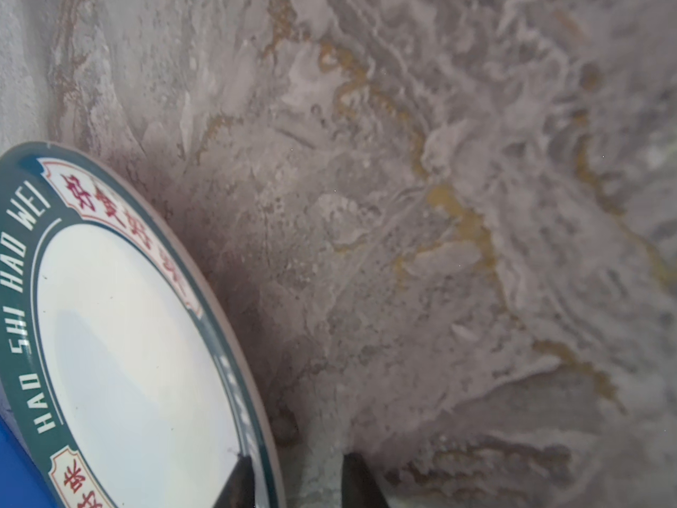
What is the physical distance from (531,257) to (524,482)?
1.73 inches

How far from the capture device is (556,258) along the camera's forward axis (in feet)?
0.217

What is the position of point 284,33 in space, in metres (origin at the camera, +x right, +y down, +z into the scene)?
(-0.012, -0.045, 0.080)

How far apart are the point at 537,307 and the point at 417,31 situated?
0.051 metres

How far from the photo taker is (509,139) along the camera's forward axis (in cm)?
6.6

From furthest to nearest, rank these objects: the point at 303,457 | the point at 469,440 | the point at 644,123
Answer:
the point at 303,457, the point at 469,440, the point at 644,123

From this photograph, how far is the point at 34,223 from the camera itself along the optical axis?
0.129 meters

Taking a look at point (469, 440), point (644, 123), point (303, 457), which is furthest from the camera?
point (303, 457)

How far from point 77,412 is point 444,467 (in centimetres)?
17.1

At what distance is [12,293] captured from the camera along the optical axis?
15.0 centimetres

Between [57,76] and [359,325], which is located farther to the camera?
[57,76]

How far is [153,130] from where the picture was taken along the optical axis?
4.09 inches

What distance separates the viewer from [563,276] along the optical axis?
6.6 cm

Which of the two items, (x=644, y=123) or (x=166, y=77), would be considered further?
(x=166, y=77)

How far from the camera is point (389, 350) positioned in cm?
8.4

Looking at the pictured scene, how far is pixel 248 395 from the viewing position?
0.078 metres

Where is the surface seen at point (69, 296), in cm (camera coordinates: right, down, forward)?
(-11.3, 1.7, 13.7)

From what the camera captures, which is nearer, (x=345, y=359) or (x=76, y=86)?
(x=345, y=359)

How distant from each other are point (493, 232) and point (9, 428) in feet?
1.135

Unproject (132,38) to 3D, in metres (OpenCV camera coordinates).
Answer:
(-0.060, -0.059, 0.100)

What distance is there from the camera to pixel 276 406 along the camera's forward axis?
104 millimetres

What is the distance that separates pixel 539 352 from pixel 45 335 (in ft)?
0.647

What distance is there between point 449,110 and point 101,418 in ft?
0.581
